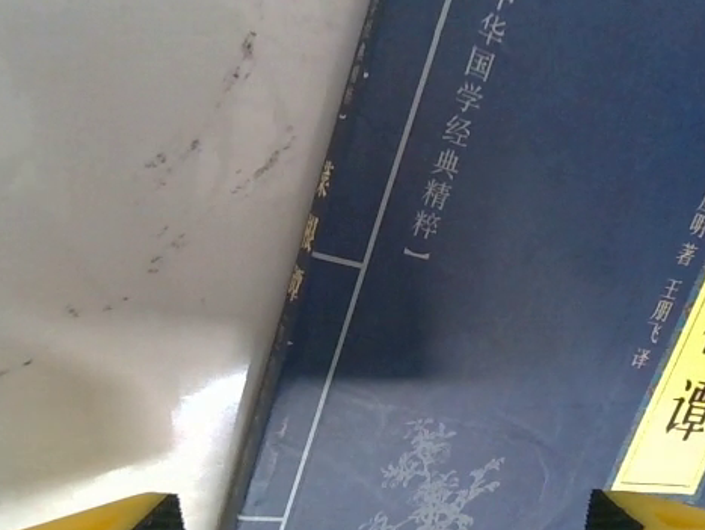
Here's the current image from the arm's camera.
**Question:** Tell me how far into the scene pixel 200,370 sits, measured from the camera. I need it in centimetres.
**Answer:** 10.1cm

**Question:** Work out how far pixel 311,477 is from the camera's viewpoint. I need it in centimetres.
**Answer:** 11.4cm

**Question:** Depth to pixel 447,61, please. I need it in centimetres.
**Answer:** 9.6cm

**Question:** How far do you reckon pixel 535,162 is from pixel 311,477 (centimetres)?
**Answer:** 7.3cm

